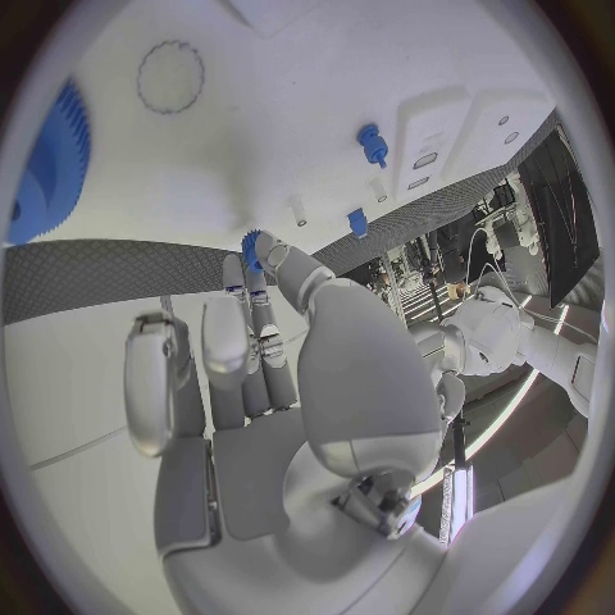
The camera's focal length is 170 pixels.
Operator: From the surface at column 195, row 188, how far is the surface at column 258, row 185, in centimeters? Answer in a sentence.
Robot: I'd say 4.0 cm.
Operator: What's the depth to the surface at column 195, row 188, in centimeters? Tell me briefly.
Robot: Looks like 7.9 cm.
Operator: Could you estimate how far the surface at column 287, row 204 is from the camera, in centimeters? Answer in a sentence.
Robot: It's 13.3 cm away.
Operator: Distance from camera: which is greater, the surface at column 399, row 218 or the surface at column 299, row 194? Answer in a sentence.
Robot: The farther one is the surface at column 399, row 218.
